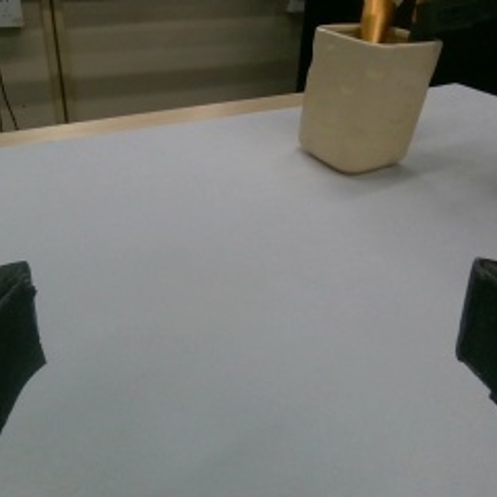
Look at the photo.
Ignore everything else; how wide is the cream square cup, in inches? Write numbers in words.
Four inches.

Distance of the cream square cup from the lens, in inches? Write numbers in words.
Thirteen inches.

